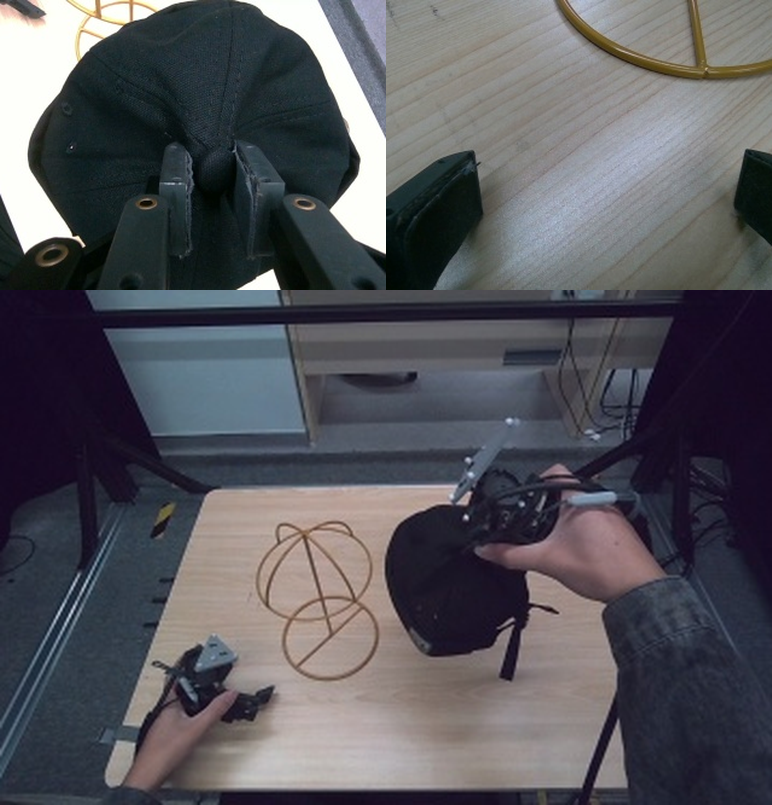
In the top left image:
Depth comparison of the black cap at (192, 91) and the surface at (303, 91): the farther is the surface at (303, 91).
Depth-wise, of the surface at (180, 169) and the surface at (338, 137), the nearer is the surface at (180, 169).
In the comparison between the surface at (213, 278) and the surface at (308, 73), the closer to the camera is the surface at (213, 278).
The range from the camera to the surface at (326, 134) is 144 mm.
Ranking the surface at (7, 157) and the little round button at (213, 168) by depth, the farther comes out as the surface at (7, 157).
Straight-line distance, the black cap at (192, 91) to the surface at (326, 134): 83 mm.
